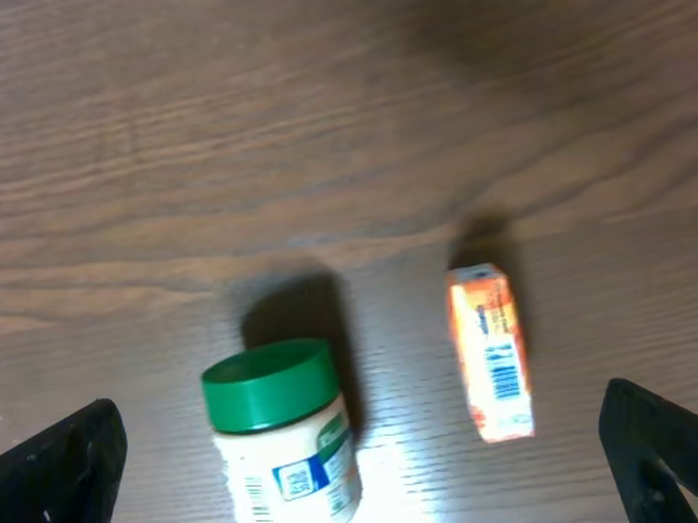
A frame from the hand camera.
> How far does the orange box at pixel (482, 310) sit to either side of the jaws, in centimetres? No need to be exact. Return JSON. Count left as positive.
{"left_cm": -6}
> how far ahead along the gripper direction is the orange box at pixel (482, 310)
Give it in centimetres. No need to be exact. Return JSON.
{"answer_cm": 11}
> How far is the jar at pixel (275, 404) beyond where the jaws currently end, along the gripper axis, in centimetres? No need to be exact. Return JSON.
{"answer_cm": 9}
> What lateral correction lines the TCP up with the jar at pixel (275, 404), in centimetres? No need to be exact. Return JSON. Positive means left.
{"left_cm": 3}
